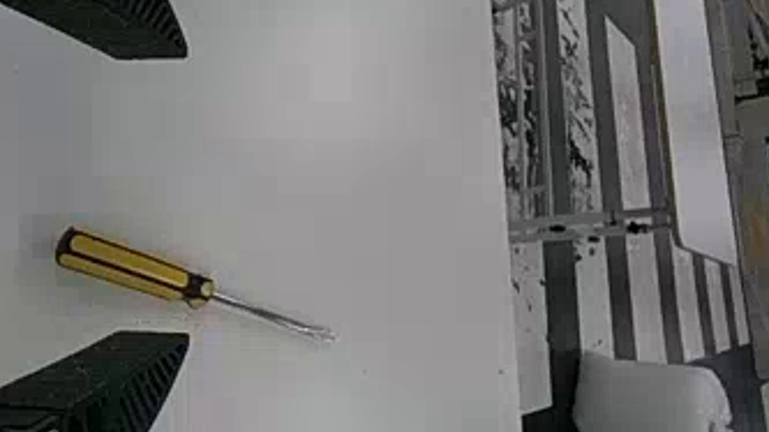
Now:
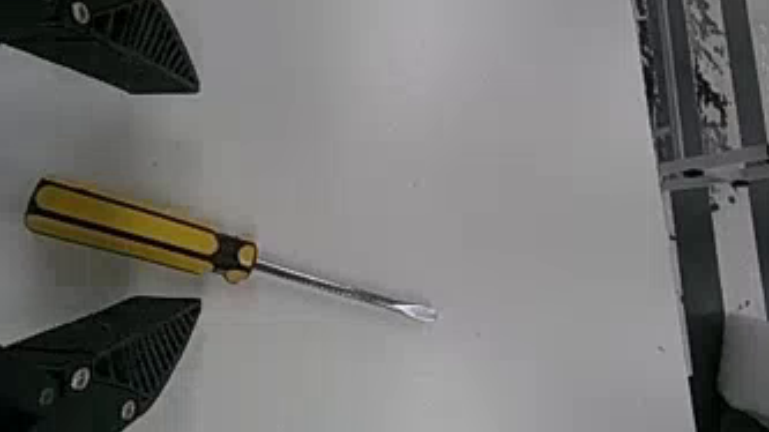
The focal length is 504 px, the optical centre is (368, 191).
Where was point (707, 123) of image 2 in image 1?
[576, 184]
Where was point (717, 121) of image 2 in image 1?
[583, 182]
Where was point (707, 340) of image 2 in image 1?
[569, 374]
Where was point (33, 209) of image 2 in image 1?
[66, 249]
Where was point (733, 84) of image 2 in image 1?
[597, 151]
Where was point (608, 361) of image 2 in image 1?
[463, 379]
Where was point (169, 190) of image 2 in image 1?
[154, 239]
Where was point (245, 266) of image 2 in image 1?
[205, 296]
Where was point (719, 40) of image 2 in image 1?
[588, 113]
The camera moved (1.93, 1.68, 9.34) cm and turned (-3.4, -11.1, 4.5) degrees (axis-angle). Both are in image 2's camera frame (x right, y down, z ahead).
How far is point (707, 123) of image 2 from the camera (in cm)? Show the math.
Same point in image 1: (576, 184)
Lens distortion: small
With the camera's turn undone = (576, 184) rotated by (3.4, 11.1, -4.5) degrees = (700, 129)
Shift in x = 700 - 707 = -7 px, too small to triangulate
Depth: about 219.8 cm
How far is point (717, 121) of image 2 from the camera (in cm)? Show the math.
Same point in image 1: (583, 182)
Lens distortion: small
With the camera's turn undone = (583, 182) rotated by (3.4, 11.1, -4.5) degrees = (709, 126)
Shift in x = 709 - 717 = -8 px, too small to triangulate
Depth: about 224.9 cm
